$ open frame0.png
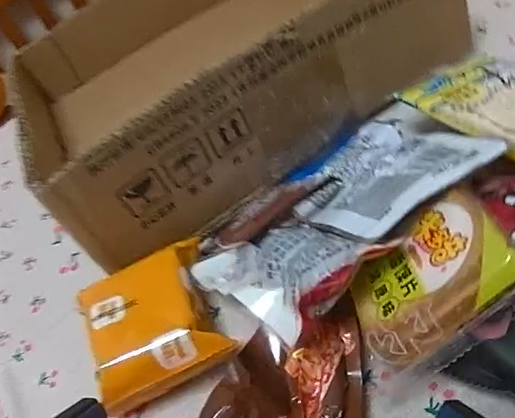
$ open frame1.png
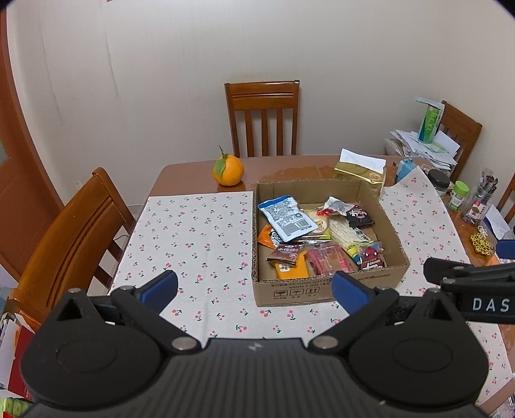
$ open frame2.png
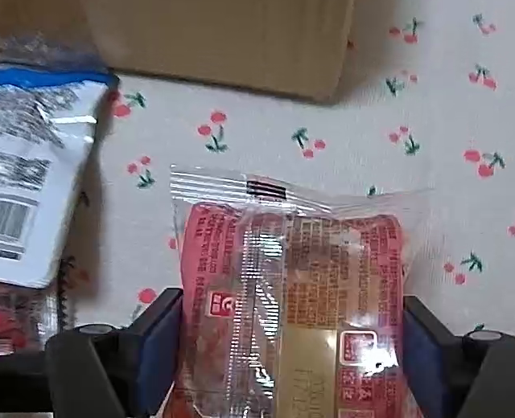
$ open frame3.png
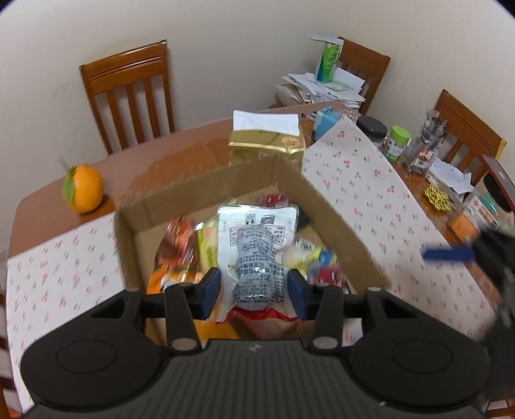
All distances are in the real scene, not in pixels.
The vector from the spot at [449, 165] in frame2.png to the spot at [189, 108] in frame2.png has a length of 11 cm.
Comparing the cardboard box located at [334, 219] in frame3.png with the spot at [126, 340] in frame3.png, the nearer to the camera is the spot at [126, 340] in frame3.png.
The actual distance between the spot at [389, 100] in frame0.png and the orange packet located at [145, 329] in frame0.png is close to 18 cm.
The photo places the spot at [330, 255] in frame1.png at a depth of 40 cm.
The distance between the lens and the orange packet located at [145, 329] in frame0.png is 21 cm.
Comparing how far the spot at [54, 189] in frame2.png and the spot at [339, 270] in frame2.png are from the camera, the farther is the spot at [54, 189] in frame2.png.
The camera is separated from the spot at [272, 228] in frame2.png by 14 cm.
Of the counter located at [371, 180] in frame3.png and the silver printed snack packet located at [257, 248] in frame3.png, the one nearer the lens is the silver printed snack packet.
